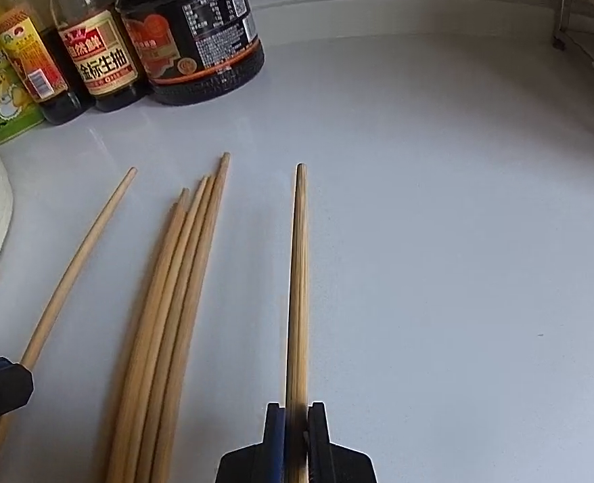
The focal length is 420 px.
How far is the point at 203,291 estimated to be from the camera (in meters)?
0.199

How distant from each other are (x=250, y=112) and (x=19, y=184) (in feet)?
0.730

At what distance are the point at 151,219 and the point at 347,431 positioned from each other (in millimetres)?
169

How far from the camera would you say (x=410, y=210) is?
0.211 meters

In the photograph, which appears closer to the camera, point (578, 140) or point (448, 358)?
point (448, 358)

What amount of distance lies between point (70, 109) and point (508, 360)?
1.395ft

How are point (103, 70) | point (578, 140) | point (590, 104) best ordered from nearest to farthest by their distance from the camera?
1. point (578, 140)
2. point (590, 104)
3. point (103, 70)

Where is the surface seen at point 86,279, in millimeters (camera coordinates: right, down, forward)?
(-123, 18, 221)

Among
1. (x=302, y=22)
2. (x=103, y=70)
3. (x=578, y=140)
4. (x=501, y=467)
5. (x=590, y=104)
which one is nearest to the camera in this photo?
(x=501, y=467)

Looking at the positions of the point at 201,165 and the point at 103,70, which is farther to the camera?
the point at 103,70

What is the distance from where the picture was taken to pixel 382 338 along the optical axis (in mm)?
168

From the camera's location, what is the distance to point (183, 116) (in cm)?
31.6

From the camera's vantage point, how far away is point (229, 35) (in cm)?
29.3

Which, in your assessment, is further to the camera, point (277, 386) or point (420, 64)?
point (420, 64)

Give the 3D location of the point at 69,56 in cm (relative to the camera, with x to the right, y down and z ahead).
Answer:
(-21.5, -19.1, 33.3)

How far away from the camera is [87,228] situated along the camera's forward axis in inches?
9.90

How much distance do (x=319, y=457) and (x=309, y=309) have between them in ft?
0.331

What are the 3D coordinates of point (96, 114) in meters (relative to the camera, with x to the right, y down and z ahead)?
(-0.194, -0.133, 0.366)

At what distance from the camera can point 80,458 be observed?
15.2 centimetres

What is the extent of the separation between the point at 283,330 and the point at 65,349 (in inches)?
4.70

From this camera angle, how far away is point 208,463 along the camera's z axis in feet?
0.473

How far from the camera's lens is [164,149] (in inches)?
11.41

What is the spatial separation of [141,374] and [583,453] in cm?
19.2
